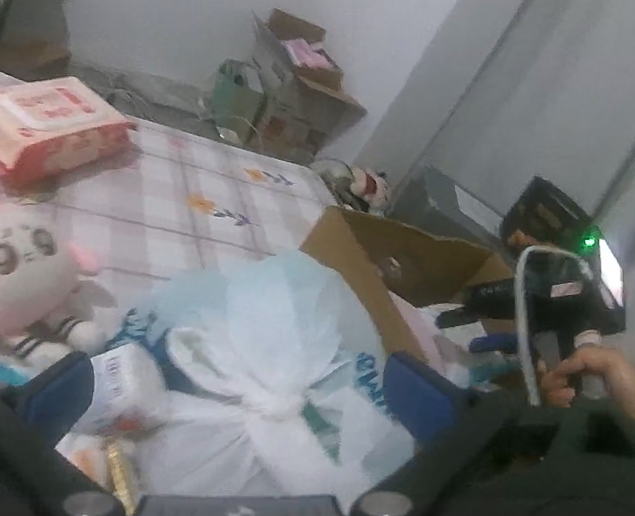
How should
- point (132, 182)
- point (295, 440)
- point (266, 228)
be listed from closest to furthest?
1. point (295, 440)
2. point (132, 182)
3. point (266, 228)

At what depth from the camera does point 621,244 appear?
51.60 inches

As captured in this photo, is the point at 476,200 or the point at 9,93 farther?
the point at 476,200

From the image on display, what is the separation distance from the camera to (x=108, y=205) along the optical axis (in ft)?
1.547

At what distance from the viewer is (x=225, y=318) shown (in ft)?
1.047

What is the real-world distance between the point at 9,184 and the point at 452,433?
1.512 feet

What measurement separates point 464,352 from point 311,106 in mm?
1445

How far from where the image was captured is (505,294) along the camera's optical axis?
17.51 inches

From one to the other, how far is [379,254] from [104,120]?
0.331 metres

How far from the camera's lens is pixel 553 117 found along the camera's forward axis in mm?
1539

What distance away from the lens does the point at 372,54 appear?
5.960 ft

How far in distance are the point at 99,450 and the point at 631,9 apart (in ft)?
6.054

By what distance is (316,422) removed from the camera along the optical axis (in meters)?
0.276

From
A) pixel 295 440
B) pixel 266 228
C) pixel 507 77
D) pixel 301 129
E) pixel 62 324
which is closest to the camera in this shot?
pixel 295 440

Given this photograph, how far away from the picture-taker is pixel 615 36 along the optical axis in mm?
1347

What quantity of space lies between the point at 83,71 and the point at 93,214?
1.553 meters

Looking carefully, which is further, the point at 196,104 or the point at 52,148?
the point at 196,104

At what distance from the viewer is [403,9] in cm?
170.2

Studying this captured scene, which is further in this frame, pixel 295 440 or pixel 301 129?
pixel 301 129

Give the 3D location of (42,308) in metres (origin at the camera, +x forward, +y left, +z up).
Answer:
(0.298, 0.182, -0.035)

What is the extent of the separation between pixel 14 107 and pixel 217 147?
32.5 cm

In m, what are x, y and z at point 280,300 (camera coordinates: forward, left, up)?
(0.328, 0.024, -0.028)

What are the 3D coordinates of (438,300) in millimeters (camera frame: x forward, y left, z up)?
(645, -159, -56)
